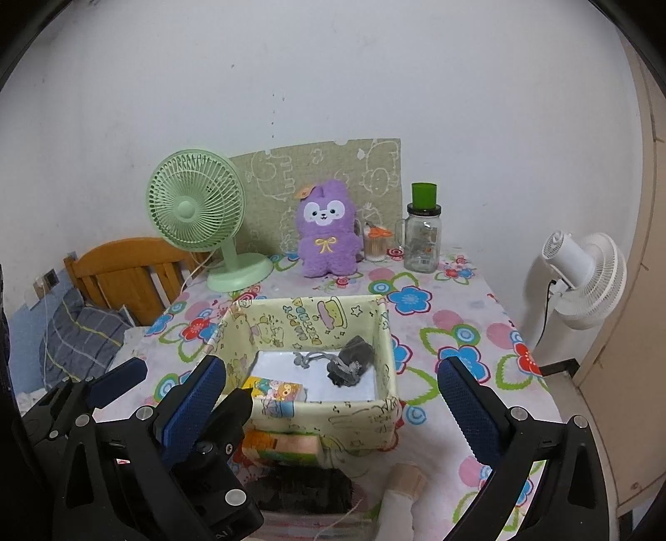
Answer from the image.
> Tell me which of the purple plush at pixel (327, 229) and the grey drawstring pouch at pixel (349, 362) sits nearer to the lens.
The grey drawstring pouch.
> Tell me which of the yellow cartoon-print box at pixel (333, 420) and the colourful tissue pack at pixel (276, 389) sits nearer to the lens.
The yellow cartoon-print box.
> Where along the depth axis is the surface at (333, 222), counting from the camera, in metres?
About 0.532 metres.
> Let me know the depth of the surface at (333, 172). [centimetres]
About 57.6 centimetres.
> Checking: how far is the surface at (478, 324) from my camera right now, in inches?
About 14.6 inches.
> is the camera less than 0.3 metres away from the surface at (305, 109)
No.
